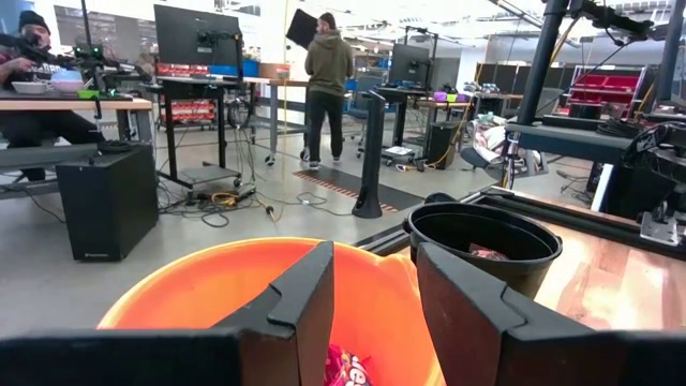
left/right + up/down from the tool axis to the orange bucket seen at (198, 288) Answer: Left 0.103 metres; down 0.073 metres.
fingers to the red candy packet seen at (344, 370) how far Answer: Around 0.134 metres.
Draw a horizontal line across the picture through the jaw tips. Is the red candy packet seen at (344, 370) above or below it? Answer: Below.
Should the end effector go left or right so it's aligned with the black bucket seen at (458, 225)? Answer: Right.
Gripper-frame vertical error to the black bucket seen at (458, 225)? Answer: Down 0.120 metres.
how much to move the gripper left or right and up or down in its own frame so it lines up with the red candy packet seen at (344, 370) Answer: Left 0.011 metres; down 0.116 metres.
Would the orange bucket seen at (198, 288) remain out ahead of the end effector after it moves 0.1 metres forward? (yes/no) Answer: No.
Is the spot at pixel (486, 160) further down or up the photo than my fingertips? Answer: Up.
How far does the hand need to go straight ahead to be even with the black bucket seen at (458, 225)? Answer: Around 0.285 metres.
